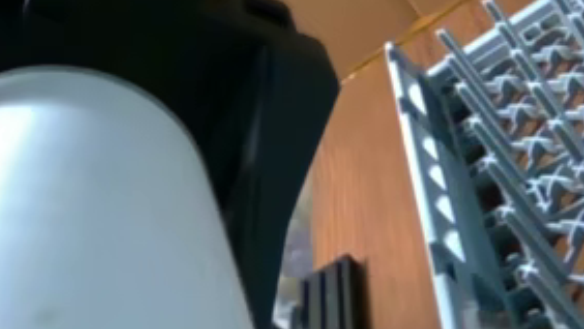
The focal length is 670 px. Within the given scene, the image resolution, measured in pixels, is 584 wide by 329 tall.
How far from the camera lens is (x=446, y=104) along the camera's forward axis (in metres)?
0.67

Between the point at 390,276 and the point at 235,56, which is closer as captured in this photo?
the point at 235,56

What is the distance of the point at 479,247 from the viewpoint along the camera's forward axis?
1.660 feet

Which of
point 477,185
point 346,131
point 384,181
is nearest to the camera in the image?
point 477,185

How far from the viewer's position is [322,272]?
66.4 centimetres

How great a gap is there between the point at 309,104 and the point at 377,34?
0.77m

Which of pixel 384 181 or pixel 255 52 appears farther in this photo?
pixel 384 181

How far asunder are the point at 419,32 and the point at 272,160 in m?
0.79

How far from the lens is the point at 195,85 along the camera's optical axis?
155 millimetres

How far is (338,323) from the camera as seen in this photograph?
0.59 metres

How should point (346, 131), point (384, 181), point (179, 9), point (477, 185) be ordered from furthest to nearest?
point (346, 131), point (384, 181), point (477, 185), point (179, 9)

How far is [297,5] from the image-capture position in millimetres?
879

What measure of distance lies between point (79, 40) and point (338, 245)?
0.58 meters

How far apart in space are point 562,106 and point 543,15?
0.15m

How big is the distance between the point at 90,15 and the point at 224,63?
3.1 centimetres

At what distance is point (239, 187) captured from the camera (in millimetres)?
144

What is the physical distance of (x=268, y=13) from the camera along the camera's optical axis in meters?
0.17

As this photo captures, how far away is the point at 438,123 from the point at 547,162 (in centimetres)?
11.8

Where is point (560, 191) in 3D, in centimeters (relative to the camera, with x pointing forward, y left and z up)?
(51.7, -21.0, -2.1)

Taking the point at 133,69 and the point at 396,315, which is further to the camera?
the point at 396,315

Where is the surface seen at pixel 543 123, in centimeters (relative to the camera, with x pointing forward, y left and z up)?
(59.0, -22.6, 3.7)

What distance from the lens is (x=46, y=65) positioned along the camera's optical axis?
5.72 inches

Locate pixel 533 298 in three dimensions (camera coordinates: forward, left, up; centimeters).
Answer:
(48.2, -17.4, -9.6)
